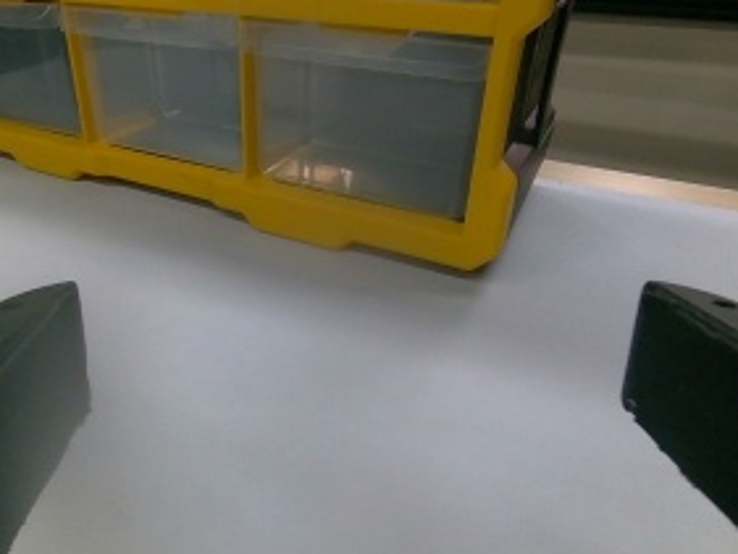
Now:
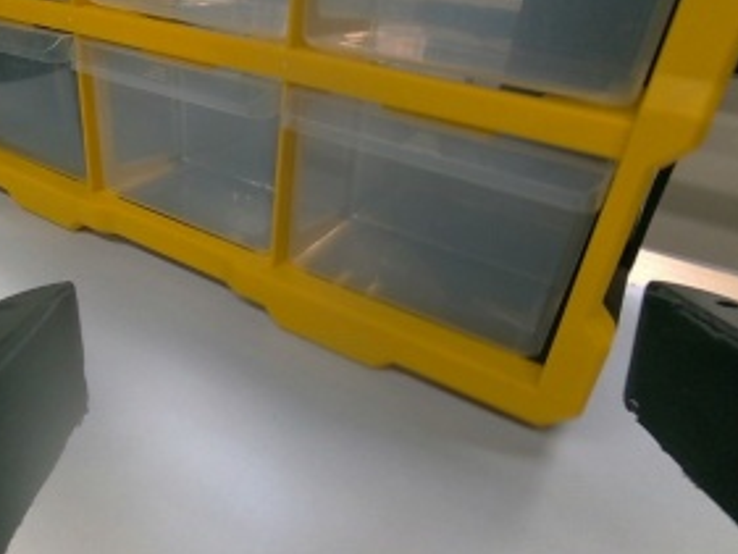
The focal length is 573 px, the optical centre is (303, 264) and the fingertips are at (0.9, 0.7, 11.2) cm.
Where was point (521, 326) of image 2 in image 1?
[445, 193]
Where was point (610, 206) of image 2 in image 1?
[492, 71]
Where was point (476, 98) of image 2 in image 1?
[386, 5]
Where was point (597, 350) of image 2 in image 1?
[502, 195]
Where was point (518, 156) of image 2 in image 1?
[423, 47]
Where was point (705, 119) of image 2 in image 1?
out of view
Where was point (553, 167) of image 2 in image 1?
[448, 51]
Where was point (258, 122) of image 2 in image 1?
[222, 54]
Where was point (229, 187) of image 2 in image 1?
[207, 132]
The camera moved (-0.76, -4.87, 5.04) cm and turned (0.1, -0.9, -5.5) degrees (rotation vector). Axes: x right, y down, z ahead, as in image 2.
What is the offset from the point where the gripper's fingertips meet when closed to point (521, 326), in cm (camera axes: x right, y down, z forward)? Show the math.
In image 1: (445, 193)
Lens distortion: small
Corrected for the turn = (445, 193) rotated by (-0.1, 0.9, 5.5) degrees = (461, 208)
Disparity in y = 208 - 326 = -118 px
Pixels from centre = 208 - 264 = -56 px
Depth = (focal length * move down - pixels from centre * move ahead) / disparity = (573 * (-4.87) - (-56) * 5.04) / (-118) = (-2790.51 - (-282.24)) / (-118) = -2508.27 / (-118) = 21.3 cm
Right of the camera = (x - centre x) * depth / focal length = (521 - 303) * 21.3 / 573 = 8.1 cm
Down from the camera = (y - centre y) * depth / focal length = (326 - 264) * 21.3 / 573 = 2.3 cm
From the fingertips = (right, down, depth) - fingertips = (8.1, 2.3, 21.3) - (0.9, 0.7, 11.2) = (7.2, 1.6, 10.1) cm
Would closing now pinch that exact spot? no
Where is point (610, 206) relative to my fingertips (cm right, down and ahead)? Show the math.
In image 1: (492, 71)
Lens distortion: small
Corrected for the turn = (492, 71) rotated by (-0.1, 0.9, 5.5) degrees = (520, 91)
Disparity in y = 91 - 206 = -115 px
Pixels from centre = 91 - 264 = -173 px
Depth = (focal length * move down - pixels from centre * move ahead) / disparity = (573 * (-4.87) - (-173) * 5.04) / (-115) = (-2790.51 - (-871.92)) / (-115) = -1918.59 / (-115) = 16.7 cm
Right of the camera = (x - centre x) * depth / focal length = (610 - 303) * 16.7 / 573 = 8.9 cm
Down from the camera = (y - centre y) * depth / focal length = (206 - 264) * 16.7 / 573 = -1.7 cm
From the fingertips = (right, down, depth) - fingertips = (8.9, -1.7, 16.7) - (0.9, 0.7, 11.2) = (8.0, -2.4, 5.5) cm
Would closing now pinch that exact spot? no
